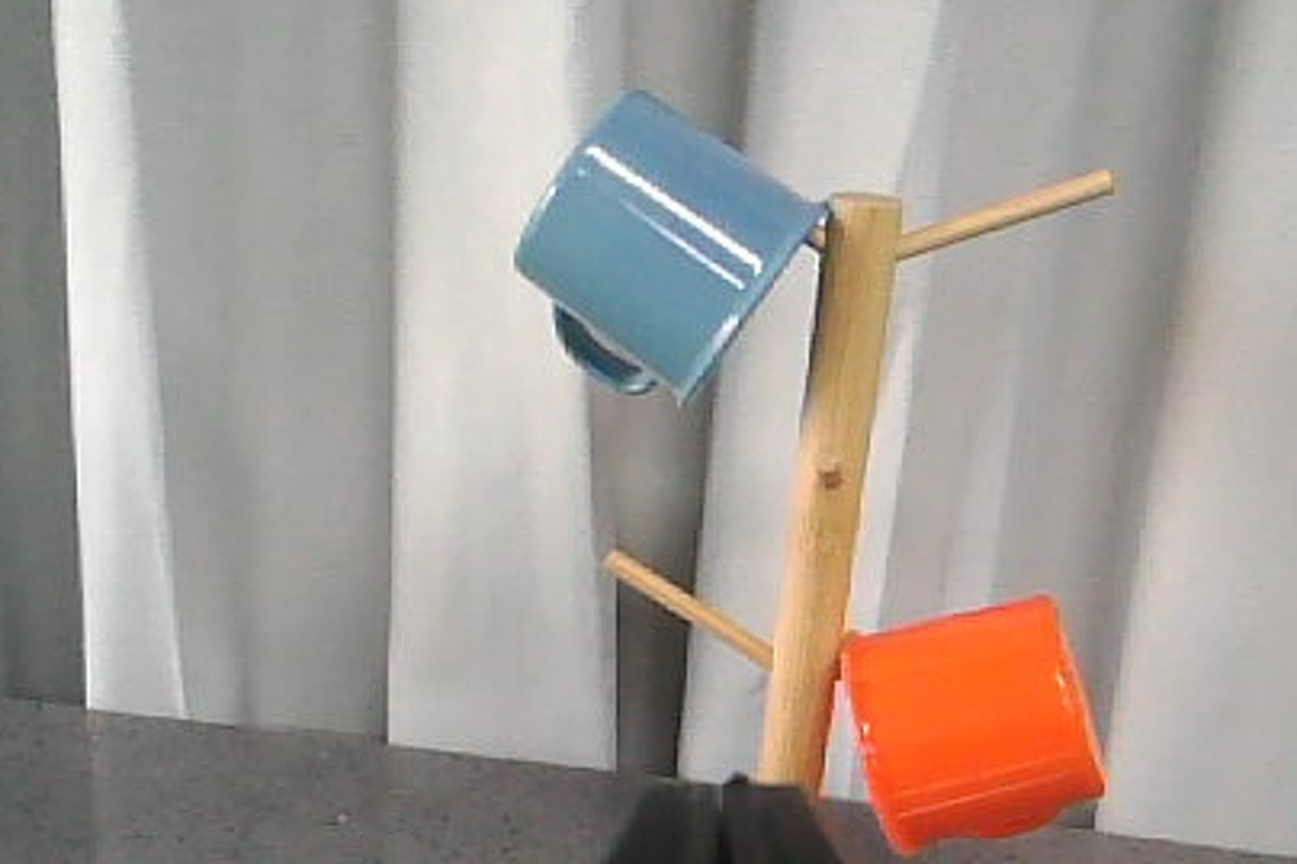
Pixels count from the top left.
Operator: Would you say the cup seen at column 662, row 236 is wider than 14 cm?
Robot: nope
